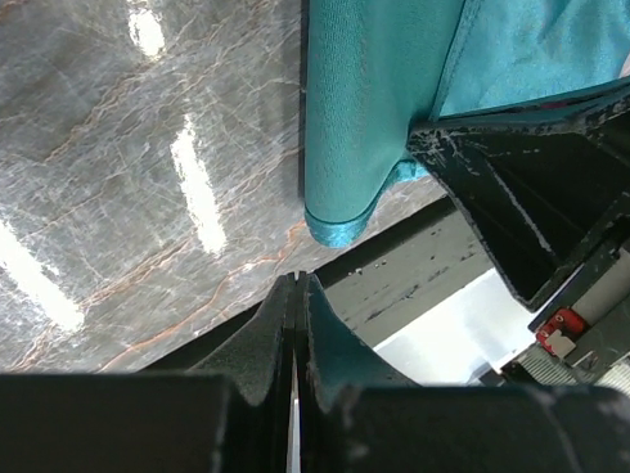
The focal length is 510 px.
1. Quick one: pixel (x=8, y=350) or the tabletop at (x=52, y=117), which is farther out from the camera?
pixel (x=8, y=350)
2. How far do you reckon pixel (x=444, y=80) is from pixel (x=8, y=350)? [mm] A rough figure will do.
177
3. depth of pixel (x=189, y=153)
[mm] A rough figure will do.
150
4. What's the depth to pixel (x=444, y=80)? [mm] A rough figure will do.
184
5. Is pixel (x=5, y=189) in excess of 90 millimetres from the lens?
Yes.
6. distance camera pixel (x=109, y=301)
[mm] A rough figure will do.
175
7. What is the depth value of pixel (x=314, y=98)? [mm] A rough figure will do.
152
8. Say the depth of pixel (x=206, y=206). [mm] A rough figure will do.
170
